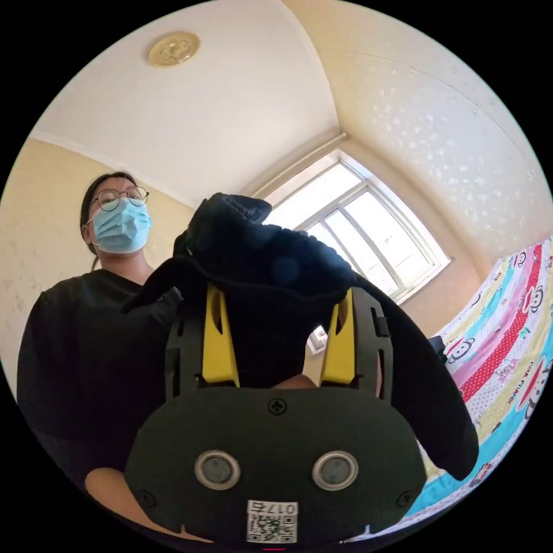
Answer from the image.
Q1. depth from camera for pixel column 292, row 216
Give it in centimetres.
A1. The camera is 197.5 centimetres from pixel column 292, row 216.

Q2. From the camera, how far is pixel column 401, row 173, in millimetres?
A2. Roughly 1127 millimetres from the viewpoint.

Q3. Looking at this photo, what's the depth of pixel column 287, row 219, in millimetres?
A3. Maybe 2004 millimetres.

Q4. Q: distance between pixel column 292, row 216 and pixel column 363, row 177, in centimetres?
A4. It comes to 103.1 centimetres.

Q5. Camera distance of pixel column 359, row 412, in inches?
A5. Approximately 1.6 inches.

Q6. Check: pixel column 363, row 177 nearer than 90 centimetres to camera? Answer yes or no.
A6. No

